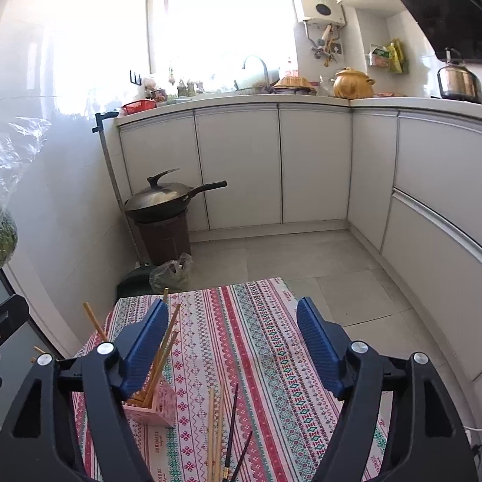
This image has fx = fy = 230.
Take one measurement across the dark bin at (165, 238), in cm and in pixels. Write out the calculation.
Actual span ~ 21.3 cm
Opposite edges: (144, 244), (188, 233)
Apparent span = sqrt((188 - 144)**2 + (244 - 233)**2) = 45 px
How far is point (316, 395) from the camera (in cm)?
30.6
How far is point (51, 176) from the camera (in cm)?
51.8
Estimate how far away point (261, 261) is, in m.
1.128
